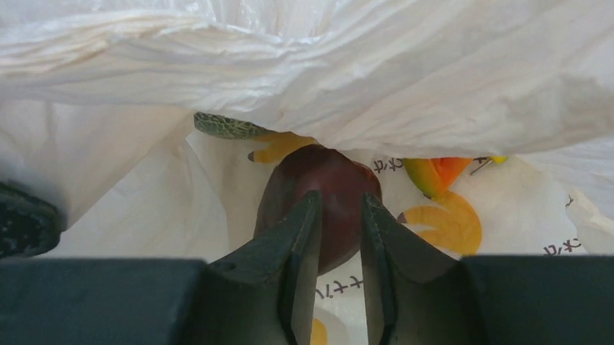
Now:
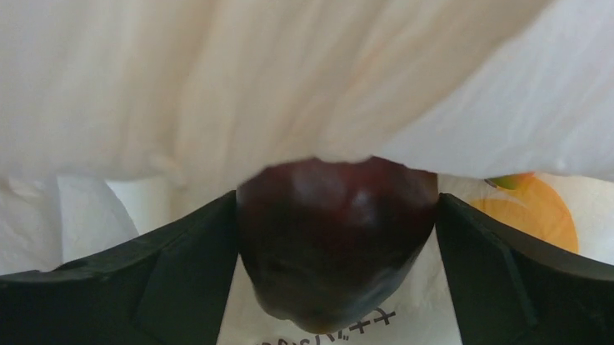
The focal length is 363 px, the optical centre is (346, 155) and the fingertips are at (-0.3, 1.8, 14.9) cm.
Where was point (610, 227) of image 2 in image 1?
[502, 224]
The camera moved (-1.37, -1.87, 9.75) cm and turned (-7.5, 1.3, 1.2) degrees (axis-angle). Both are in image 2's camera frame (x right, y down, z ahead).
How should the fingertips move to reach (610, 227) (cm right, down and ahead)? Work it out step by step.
In image 1: (502, 224)
Lens distortion: small
With the camera's turn undone = (502, 224) rotated by (7.5, -1.3, -1.2) degrees = (491, 172)
Shift in x = 491 − 610 = -119 px
Pixels from centre = 491 − 346 = 145 px
Depth = (focal length × move right − pixels from centre × move ahead) / shift = (363 × (-1.37) − 145 × 9.75) / (-119) = (-497.31 − 1413.75) / (-119) = -1911.06 / (-119) = 16.1 cm
Right of the camera ≈ 11.9 cm
Down from the camera ≈ 3.2 cm
Offset = (right, down, depth) − fingertips = (11.9, 3.2, 16.1) − (-0.3, 1.8, 14.9) = (12.2, 1.4, 1.2) cm
Is that point where the fingertips would close? no
